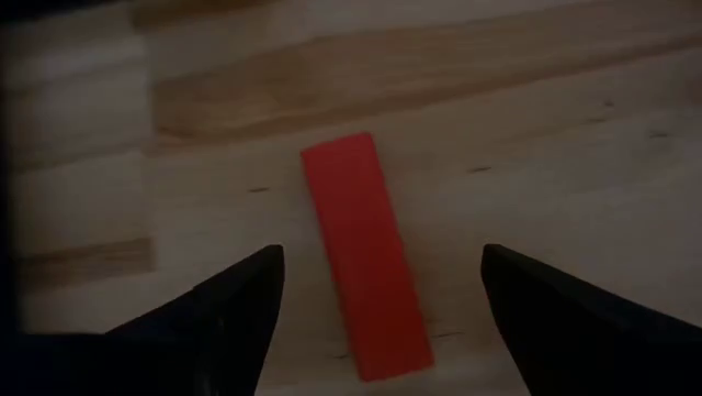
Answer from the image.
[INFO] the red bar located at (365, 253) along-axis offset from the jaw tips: 11mm
